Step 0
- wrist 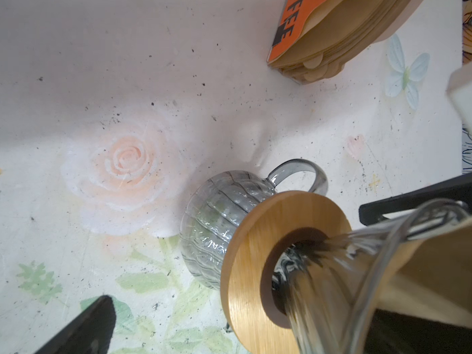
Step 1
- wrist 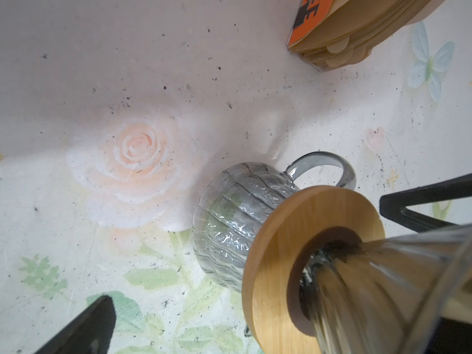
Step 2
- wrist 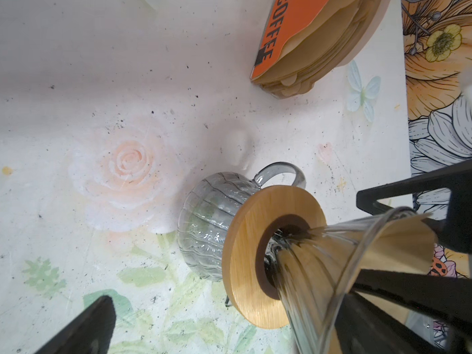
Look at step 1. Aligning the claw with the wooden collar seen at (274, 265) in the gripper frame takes 0.025 m to the right and 0.002 m up.
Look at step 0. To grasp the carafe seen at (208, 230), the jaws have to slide left.
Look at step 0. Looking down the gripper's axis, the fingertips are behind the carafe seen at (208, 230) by 0.082 m.
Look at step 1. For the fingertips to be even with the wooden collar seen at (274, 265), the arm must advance 0.021 m.
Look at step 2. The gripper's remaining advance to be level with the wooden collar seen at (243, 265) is 0.051 m.
